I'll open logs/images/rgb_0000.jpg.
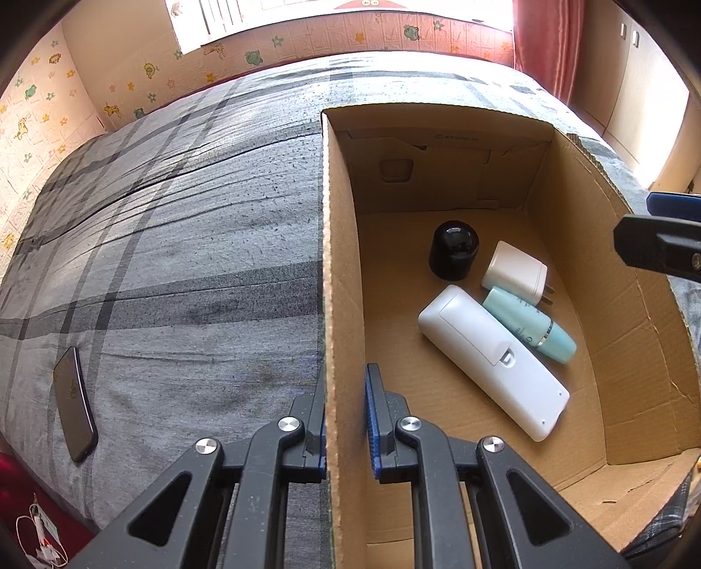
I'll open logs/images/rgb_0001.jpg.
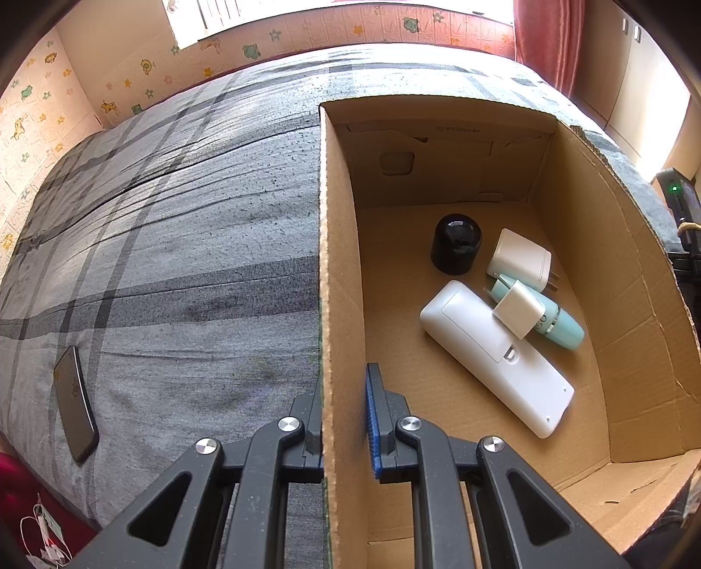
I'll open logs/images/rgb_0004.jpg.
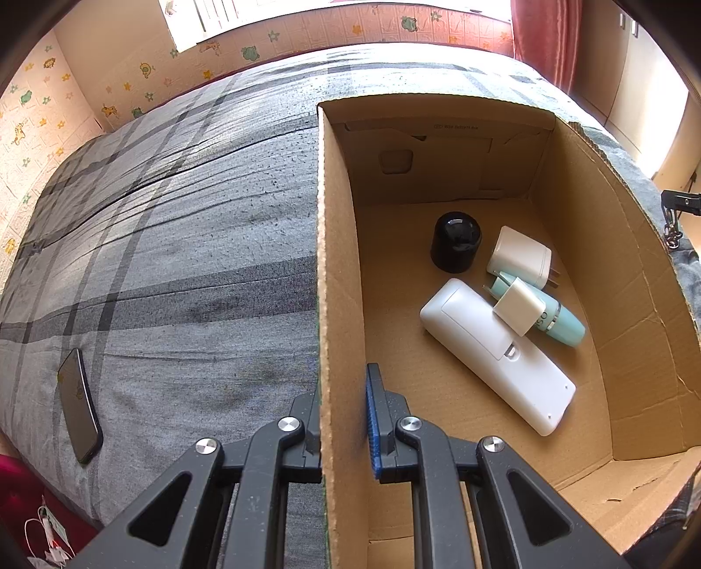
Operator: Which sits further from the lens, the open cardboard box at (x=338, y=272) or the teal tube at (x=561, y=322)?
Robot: Of the teal tube at (x=561, y=322) and the open cardboard box at (x=338, y=272), the one sitting further away is the teal tube.
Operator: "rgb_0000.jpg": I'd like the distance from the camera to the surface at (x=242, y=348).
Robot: From the lens, the surface at (x=242, y=348) is about 205 mm away.
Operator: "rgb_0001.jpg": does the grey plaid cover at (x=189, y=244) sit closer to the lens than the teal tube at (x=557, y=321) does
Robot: no
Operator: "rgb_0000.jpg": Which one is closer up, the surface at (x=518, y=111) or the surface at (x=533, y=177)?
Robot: Out of the surface at (x=518, y=111) and the surface at (x=533, y=177), closest to the camera is the surface at (x=533, y=177).
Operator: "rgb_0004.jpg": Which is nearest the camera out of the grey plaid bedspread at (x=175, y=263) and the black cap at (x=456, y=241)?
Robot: Between the grey plaid bedspread at (x=175, y=263) and the black cap at (x=456, y=241), the lens is nearest to the black cap.
